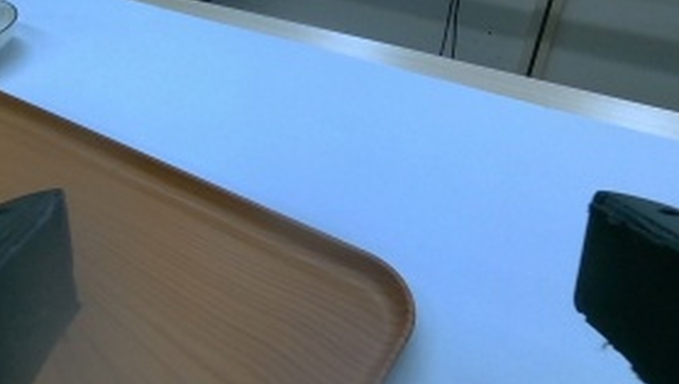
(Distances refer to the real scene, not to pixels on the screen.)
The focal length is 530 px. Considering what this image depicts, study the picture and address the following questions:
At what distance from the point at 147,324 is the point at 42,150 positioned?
6.38 inches

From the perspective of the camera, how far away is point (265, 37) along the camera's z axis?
1.622 ft

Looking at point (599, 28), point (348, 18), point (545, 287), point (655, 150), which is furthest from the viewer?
point (348, 18)

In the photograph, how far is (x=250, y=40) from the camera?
48.9cm

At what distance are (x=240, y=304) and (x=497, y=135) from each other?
0.738 feet

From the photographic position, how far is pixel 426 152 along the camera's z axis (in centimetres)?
34.7

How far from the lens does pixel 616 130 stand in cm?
39.0

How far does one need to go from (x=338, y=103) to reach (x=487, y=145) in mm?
109

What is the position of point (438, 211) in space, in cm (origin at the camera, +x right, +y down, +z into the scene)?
(5.3, 1.0, 29.9)

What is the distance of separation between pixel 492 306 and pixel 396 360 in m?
0.055

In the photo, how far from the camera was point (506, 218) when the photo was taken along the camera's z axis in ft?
0.980

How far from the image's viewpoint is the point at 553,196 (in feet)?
1.047

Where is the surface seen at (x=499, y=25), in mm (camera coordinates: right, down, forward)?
(412, -435, 1427)

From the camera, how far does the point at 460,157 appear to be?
1.136 feet

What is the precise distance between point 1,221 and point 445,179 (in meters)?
0.275

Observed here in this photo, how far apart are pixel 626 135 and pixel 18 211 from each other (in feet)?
1.299

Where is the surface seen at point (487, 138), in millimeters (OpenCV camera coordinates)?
(97, -36, 368)

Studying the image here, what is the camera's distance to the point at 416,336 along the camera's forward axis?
0.751ft

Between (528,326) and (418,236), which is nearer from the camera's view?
(528,326)

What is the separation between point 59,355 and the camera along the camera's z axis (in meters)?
0.196

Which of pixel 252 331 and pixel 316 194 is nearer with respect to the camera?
pixel 252 331

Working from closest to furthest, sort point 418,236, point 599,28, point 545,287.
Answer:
1. point 545,287
2. point 418,236
3. point 599,28

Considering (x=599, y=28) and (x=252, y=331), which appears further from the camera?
(x=599, y=28)
